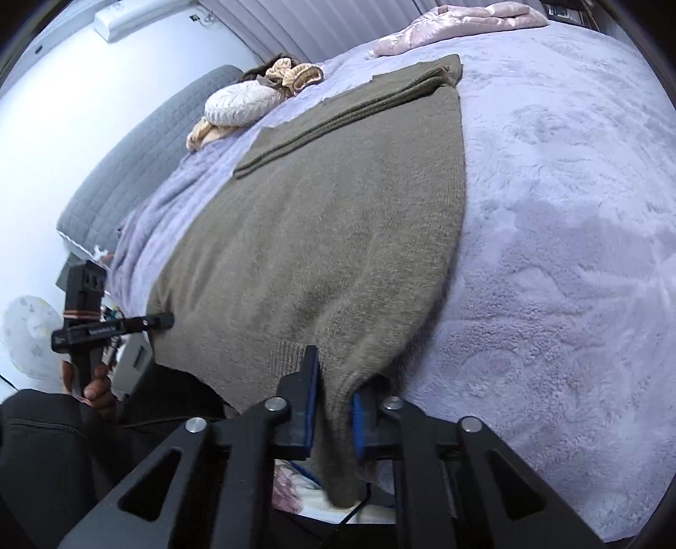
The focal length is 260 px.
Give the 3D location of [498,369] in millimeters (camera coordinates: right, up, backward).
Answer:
(62, -30, -78)

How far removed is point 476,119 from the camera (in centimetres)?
14.7

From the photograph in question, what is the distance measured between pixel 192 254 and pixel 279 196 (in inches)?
5.60

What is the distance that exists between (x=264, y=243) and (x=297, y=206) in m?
0.040

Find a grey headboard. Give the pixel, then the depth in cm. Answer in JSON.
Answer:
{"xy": [140, 169], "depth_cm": 97.3}

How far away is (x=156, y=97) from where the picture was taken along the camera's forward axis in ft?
3.386

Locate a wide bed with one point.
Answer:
(571, 254)

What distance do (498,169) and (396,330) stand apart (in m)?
0.108

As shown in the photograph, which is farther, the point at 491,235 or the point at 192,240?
the point at 192,240

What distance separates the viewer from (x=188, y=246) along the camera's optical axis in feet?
1.057

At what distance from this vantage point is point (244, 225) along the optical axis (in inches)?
9.46

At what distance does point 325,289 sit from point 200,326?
12.9 cm

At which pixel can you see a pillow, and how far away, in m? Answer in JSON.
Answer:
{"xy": [241, 106], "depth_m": 0.769}

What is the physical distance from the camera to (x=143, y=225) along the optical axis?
70.2 centimetres

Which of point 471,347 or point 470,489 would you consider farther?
point 471,347

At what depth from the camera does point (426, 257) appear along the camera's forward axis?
10.3 centimetres

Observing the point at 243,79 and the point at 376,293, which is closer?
the point at 376,293

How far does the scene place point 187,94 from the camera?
1.107m

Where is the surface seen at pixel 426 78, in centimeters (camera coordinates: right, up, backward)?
(10.7, 23.6, -20.5)

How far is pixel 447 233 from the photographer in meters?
0.105
